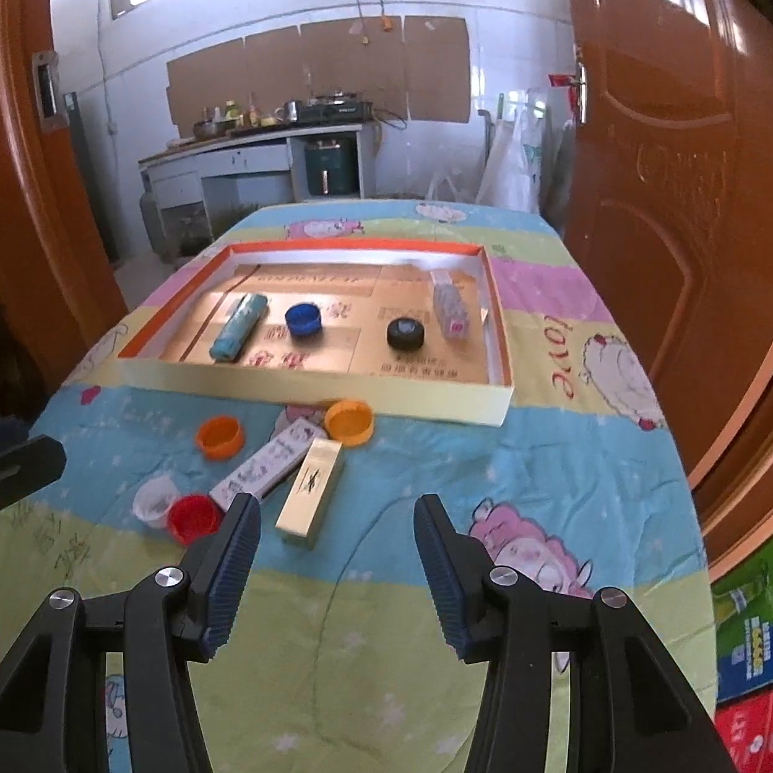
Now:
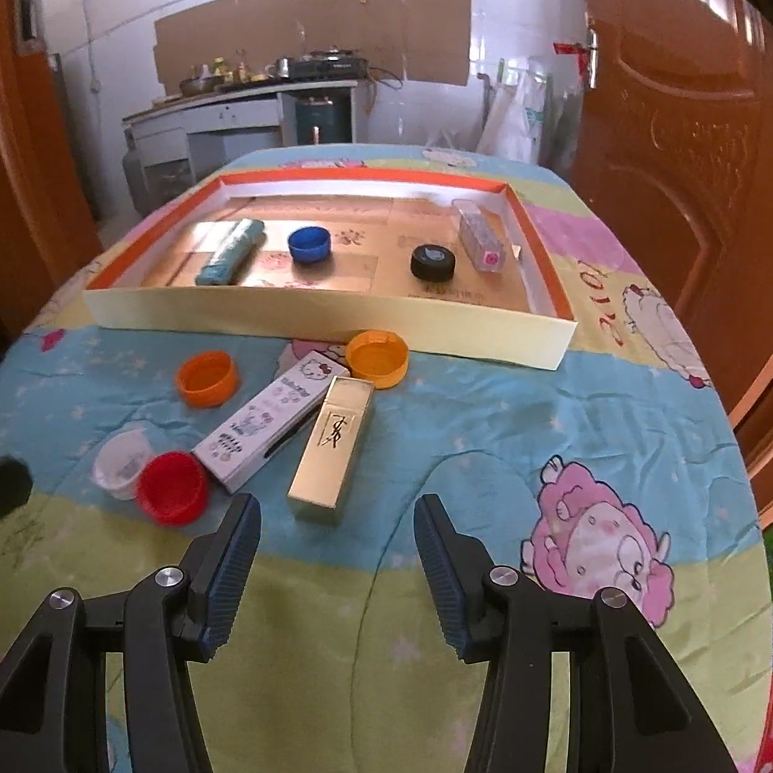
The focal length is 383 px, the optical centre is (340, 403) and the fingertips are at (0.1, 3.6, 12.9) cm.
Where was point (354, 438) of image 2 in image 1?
[325, 485]
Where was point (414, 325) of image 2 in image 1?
[381, 394]
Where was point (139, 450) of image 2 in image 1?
[168, 492]
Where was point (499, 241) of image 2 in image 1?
[465, 309]
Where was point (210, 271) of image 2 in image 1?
[221, 344]
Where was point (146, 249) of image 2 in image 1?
[168, 318]
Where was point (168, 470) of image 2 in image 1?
[190, 507]
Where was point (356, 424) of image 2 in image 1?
[326, 474]
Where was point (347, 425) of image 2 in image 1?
[320, 475]
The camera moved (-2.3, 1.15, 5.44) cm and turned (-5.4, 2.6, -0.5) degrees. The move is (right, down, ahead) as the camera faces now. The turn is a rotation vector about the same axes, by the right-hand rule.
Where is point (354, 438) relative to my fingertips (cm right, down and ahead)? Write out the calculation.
Same point in image 1: (325, 485)
Lens distortion: small
Without the rotation = (325, 485) rotated by (5.4, -2.6, 0.5) degrees = (307, 448)
Shift in x = 307 - 354 = -47 px
Pixels from centre = 307 - 340 = -33 px
Depth = (focal length * move right - pixels from centre * move ahead) / shift = (383 * (-2.3) - (-33) * 5.44) / (-47) = (-880.9 - (-179.52)) / (-47) = -701.38 / (-47) = 14.9 cm
Right of the camera = (x - centre x) * depth / focal length = (354 - 340) * 14.9 / 383 = 0.5 cm
Down from the camera = (y - centre y) * depth / focal length = (438 - 403) * 14.9 / 383 = 1.4 cm
Offset = (right, down, depth) - fingertips = (0.5, 1.4, 14.9) - (0.1, 3.6, 12.9) = (0.4, -2.2, 2.0) cm
Would the fingertips close on that exact spot? no
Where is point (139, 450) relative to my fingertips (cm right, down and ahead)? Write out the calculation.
Same point in image 1: (168, 492)
Lens distortion: noticeable, but triangulation still works here
Without the rotation = (168, 492) rotated by (5.4, -2.6, 0.5) degrees = (149, 455)
Shift in x = 149 - 139 = 10 px
Pixels from centre = 149 - 340 = -191 px
Depth = (focal length * move right - pixels from centre * move ahead) / shift = (383 * (-2.3) - (-191) * 5.44) / 10 = (-880.9 - (-1039.04)) / 10 = 158.14 / 10 = 15.8 cm
Right of the camera ≈ -9.2 cm
Down from the camera ≈ 2.2 cm
Offset = (right, down, depth) - fingertips = (-9.2, 2.2, 15.8) - (0.1, 3.6, 12.9) = (-9.3, -1.4, 2.9) cm
Would the fingertips close on that exact spot? no
